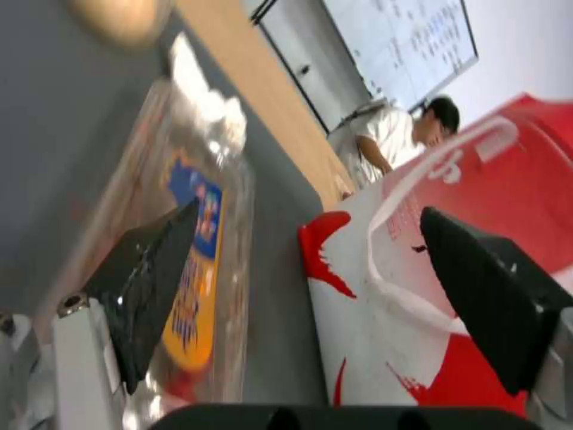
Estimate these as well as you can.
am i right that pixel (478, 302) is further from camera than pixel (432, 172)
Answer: nope
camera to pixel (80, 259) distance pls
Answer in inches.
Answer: 6.5 inches
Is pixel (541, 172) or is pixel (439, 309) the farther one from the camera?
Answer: pixel (439, 309)
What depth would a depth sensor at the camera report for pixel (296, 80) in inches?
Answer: 119.4 inches
